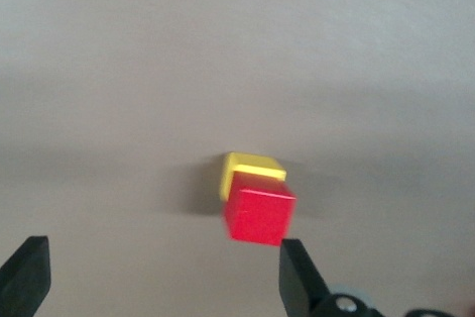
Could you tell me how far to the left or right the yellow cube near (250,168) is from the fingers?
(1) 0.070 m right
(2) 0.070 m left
(1)
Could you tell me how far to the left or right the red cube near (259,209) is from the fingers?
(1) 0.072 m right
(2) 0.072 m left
(1)
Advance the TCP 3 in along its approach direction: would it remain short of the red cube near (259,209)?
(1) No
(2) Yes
(2)
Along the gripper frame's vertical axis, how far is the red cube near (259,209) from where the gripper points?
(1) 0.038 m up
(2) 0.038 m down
(2)
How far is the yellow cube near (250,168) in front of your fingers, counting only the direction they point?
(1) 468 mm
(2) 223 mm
(2)
